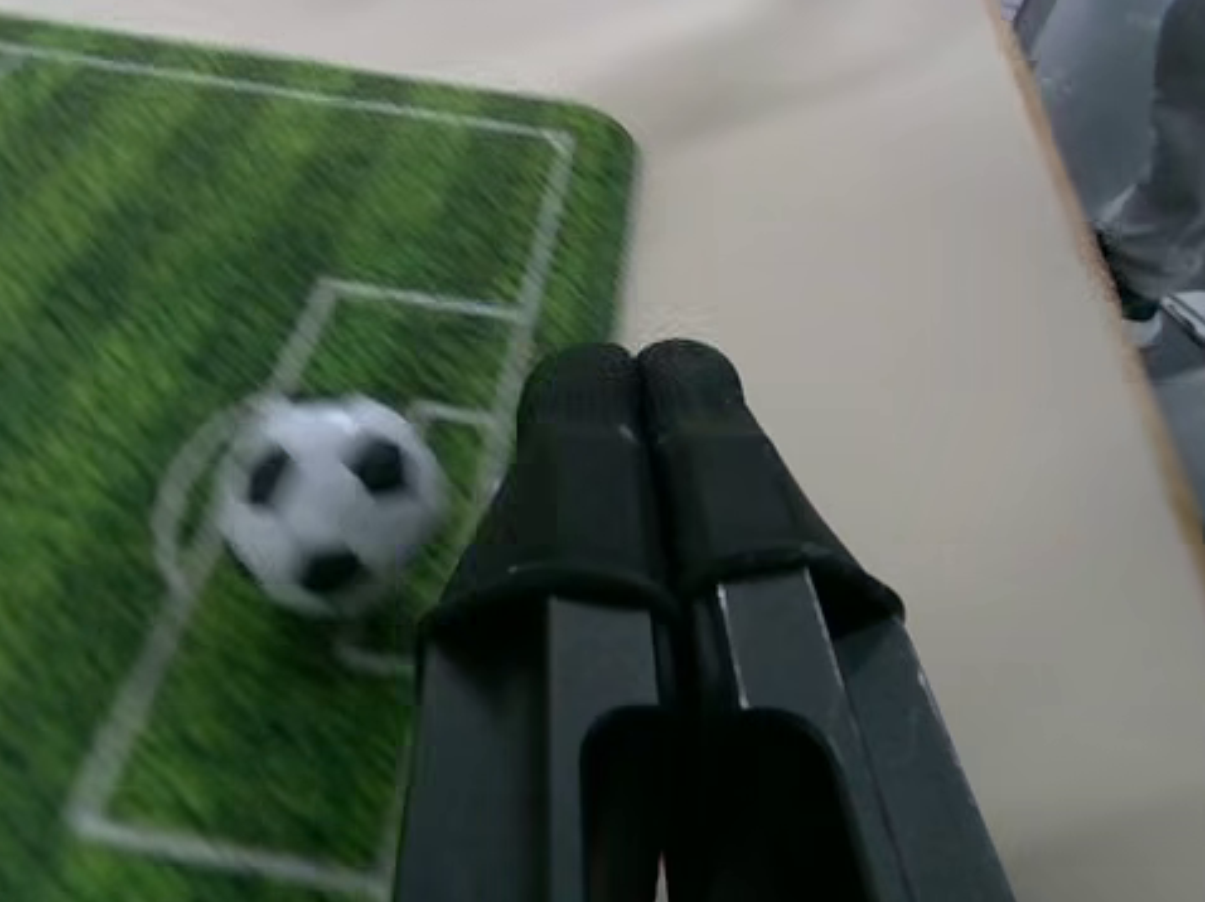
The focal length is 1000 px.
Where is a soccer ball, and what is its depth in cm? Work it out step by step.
Location: (331, 497)
Opposite edges: (258, 586), (391, 409)
Size in pixels = √((391 − 258)² + (586 − 409)²) = 221 px
Physical size ≈ 2.5 cm
Depth = focal length × physical size ÷ size in pixels = 1000 × 2.5 ÷ 221 = 11.3 cm
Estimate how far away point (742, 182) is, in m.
0.182
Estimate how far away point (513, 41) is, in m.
0.214
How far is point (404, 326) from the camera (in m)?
0.147
